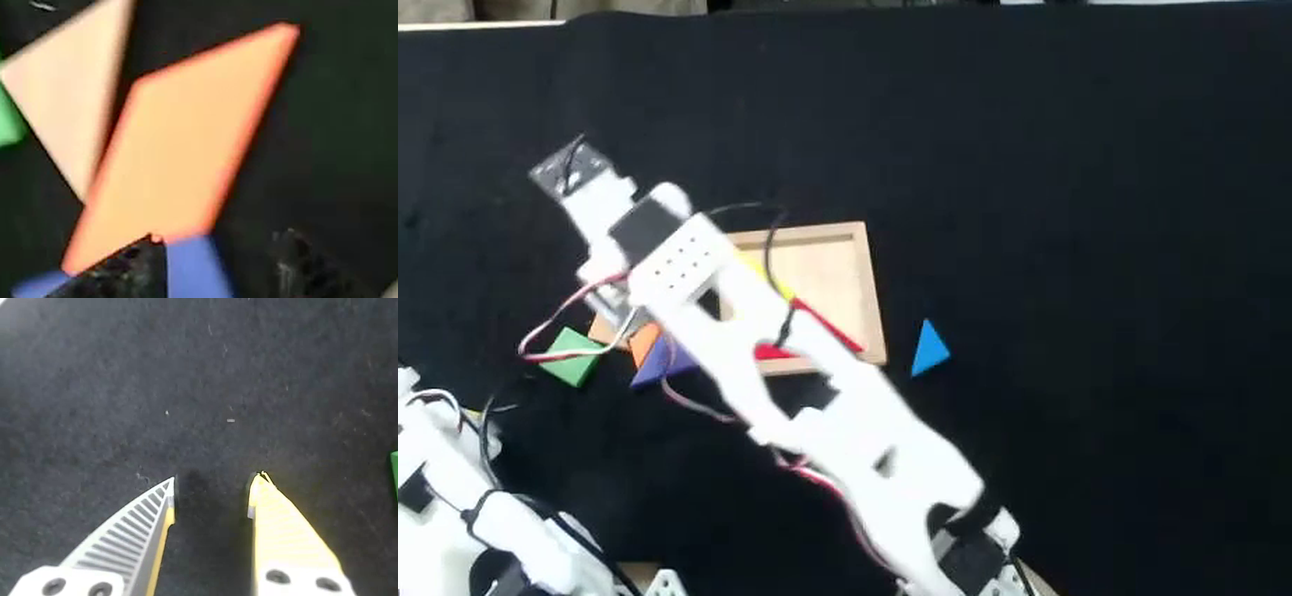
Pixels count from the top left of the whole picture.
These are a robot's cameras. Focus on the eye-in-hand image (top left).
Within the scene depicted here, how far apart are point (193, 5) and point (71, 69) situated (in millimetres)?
30

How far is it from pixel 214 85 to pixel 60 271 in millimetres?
62

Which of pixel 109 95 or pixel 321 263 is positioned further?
pixel 109 95

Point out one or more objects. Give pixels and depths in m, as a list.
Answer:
- tan triangle [76, 86]: 0.149 m
- orange parallelogram [184, 146]: 0.153 m

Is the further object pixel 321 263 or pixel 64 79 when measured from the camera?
pixel 64 79

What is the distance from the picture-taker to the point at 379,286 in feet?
0.548

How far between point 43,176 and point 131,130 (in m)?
0.026

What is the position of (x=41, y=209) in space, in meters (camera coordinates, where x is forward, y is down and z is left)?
(0.164, 0.015, 0.038)

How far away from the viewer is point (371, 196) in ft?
0.528

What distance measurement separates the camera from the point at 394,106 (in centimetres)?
15.5

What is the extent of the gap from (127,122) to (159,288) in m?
0.042

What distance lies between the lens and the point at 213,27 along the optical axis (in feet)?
0.499

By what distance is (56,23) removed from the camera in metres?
0.153

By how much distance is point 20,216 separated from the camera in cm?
16.5

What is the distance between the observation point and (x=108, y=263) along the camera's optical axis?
0.120m

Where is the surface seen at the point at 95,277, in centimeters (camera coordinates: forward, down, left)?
(11.6, 2.2, 1.8)

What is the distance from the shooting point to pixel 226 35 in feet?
0.500
